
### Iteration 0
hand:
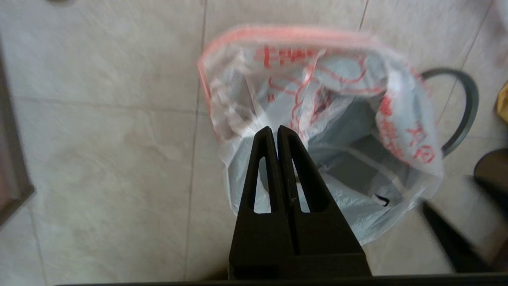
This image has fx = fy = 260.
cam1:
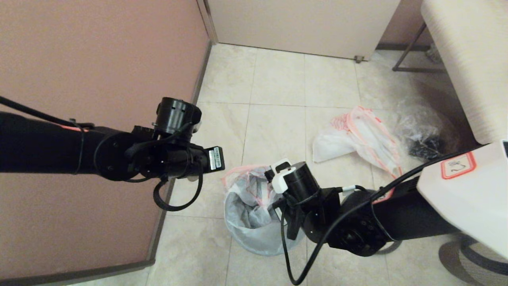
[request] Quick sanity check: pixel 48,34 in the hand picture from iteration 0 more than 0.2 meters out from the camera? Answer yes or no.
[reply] Yes

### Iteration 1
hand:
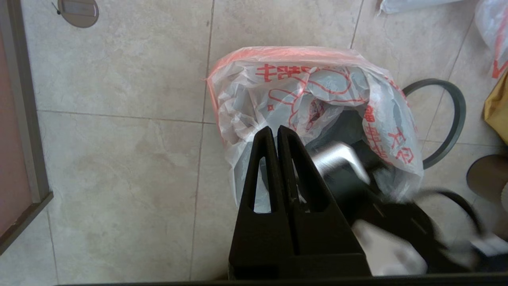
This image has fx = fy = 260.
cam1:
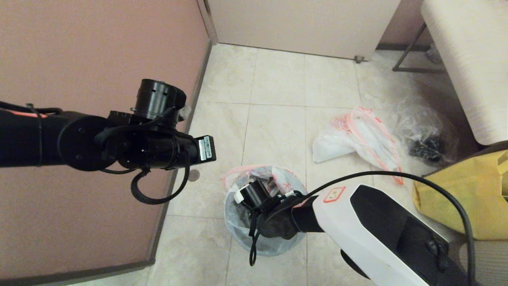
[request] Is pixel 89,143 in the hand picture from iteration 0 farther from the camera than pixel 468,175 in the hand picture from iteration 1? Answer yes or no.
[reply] No
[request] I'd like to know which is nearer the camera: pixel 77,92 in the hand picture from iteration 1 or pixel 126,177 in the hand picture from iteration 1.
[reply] Pixel 77,92 in the hand picture from iteration 1
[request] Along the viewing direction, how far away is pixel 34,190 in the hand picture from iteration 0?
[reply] About 0.505 meters
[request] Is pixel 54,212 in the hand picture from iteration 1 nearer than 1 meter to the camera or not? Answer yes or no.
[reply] Yes
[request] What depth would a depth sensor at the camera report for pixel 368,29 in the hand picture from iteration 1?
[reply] About 0.556 meters
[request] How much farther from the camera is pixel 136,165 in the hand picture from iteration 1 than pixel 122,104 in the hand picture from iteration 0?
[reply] 0.080 meters
